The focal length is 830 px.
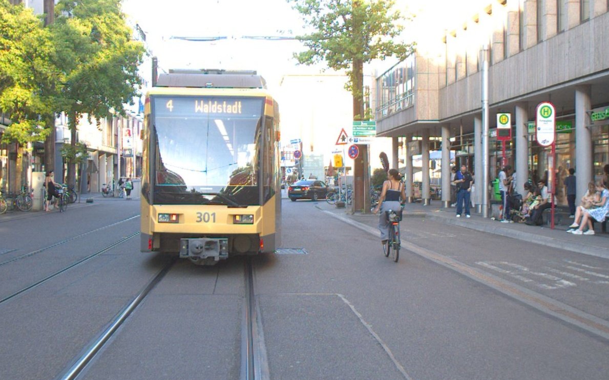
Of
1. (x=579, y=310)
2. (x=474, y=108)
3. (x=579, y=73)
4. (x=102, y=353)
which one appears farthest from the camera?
(x=474, y=108)

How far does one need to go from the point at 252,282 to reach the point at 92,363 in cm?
583

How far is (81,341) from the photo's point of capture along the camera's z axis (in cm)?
798

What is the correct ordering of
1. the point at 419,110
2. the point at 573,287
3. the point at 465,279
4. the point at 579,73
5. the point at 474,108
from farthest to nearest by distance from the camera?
1. the point at 419,110
2. the point at 474,108
3. the point at 579,73
4. the point at 465,279
5. the point at 573,287

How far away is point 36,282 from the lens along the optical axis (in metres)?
12.7

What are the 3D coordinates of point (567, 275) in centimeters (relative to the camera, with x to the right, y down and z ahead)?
(425, 132, 1349)

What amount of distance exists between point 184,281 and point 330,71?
24614 mm

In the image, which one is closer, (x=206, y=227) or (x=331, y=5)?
(x=206, y=227)

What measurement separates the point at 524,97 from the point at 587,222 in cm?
685

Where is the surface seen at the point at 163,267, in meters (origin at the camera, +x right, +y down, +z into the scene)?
(-2.51, 1.31, 14.72)

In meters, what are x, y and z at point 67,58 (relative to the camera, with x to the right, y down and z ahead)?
(-9.80, -5.18, 33.93)

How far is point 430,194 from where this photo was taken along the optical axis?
5328 centimetres

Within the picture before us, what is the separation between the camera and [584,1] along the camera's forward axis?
75.2 feet

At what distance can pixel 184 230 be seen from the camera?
12.9 m

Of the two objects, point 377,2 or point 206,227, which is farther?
point 377,2

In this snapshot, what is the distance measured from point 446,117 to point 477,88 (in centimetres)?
518

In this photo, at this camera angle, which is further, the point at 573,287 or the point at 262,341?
the point at 573,287

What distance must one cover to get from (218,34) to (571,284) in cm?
2672

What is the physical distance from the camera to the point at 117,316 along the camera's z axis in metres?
9.42

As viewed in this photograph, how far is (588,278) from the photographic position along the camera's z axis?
12962mm

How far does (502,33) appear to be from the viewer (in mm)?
29788

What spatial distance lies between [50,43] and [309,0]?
11.0 m

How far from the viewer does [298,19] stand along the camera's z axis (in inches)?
1397
